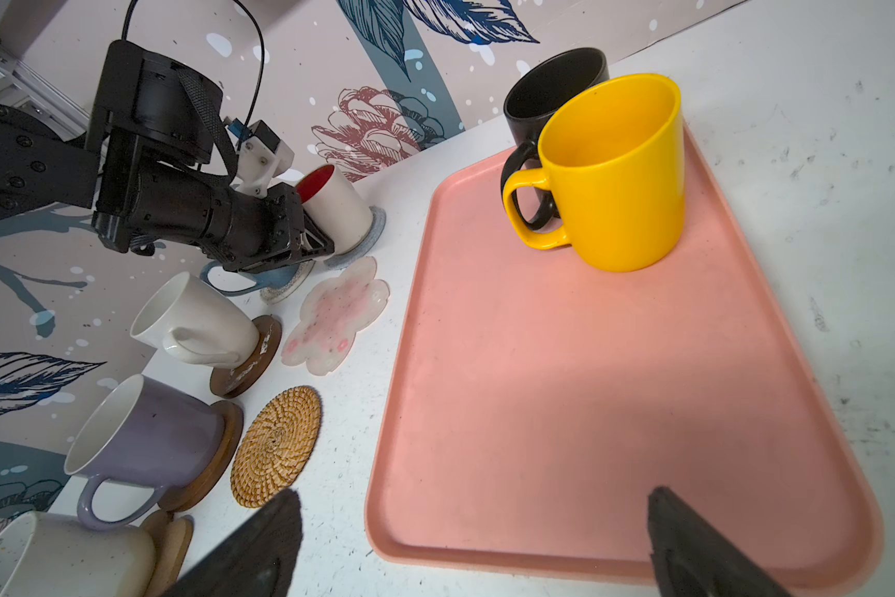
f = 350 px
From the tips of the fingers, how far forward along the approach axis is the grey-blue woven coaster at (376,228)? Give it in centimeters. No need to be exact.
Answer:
about 41 cm
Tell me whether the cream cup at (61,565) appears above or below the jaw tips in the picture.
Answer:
below
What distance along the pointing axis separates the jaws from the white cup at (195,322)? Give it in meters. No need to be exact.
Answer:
about 0.27 m
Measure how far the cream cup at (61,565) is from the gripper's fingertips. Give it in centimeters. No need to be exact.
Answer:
about 38 cm
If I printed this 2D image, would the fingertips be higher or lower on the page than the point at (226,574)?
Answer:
higher
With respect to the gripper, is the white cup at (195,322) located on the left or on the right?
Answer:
left
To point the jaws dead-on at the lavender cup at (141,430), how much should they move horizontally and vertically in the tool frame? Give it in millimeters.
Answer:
left 294 mm / down 146 mm
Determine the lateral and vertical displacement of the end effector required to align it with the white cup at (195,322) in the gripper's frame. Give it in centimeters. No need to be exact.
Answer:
left 30 cm / down 10 cm
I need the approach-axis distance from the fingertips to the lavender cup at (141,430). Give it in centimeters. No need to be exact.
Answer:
about 17 cm
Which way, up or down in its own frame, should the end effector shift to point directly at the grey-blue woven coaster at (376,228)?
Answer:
down
